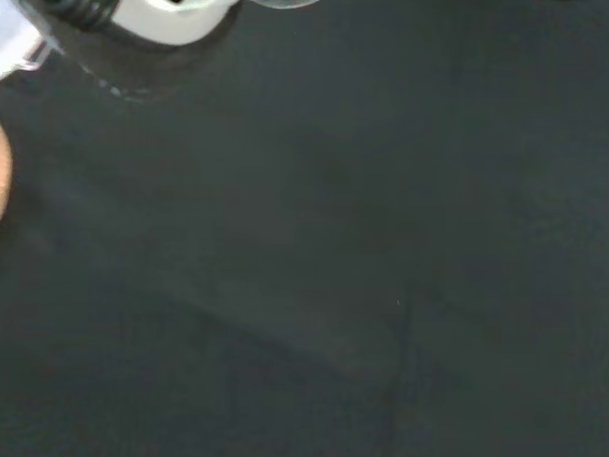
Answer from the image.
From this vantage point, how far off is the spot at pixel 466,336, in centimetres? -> 40.8 centimetres.
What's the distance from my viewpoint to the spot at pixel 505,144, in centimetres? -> I'd estimate 49.1 centimetres.
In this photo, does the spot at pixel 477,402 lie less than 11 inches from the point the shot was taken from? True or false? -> false
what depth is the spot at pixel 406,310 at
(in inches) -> Roughly 15.5 inches from the viewpoint.
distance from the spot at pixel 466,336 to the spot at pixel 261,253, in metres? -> Just about 0.142 metres.
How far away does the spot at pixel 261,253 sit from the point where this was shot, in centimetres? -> Roughly 36.3 centimetres from the viewpoint.
